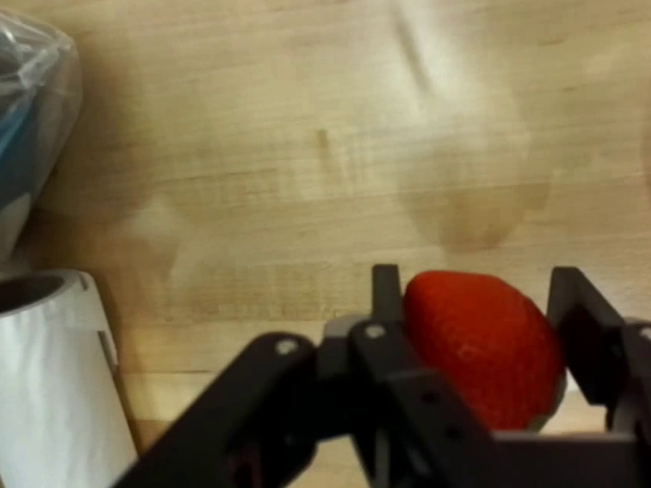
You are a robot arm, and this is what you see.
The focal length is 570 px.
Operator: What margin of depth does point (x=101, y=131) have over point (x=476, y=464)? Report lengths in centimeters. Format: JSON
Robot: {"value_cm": 17.1}
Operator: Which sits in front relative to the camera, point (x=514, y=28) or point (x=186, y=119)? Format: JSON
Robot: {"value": "point (x=514, y=28)"}
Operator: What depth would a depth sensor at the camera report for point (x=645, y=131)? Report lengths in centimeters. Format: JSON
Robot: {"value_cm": 18.0}
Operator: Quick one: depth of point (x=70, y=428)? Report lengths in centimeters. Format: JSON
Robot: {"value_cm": 26.3}
